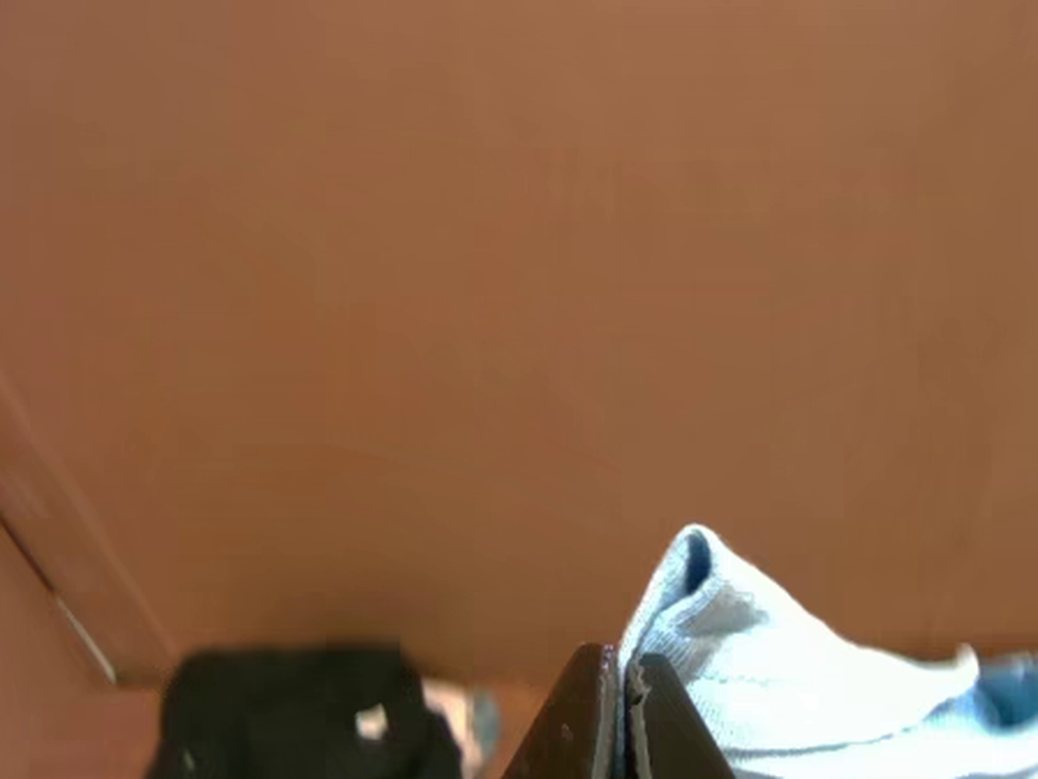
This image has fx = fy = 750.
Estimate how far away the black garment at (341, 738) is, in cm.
62.1
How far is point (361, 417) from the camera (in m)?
0.601
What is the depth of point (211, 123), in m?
0.460
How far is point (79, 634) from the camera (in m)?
0.790
